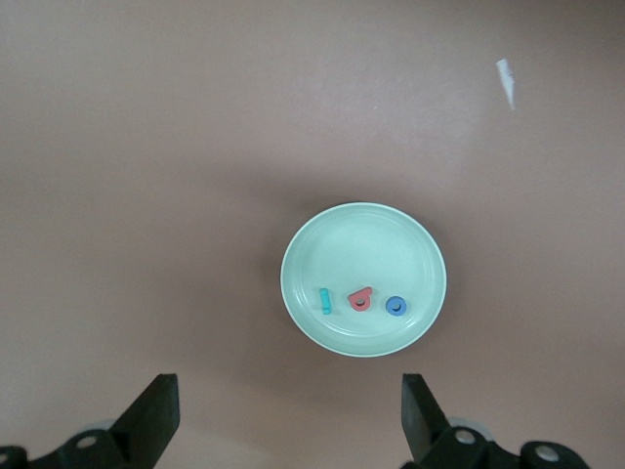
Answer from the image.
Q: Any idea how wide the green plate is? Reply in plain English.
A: Roughly 19.8 cm.
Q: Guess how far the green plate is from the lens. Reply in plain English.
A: 46.9 cm from the camera.
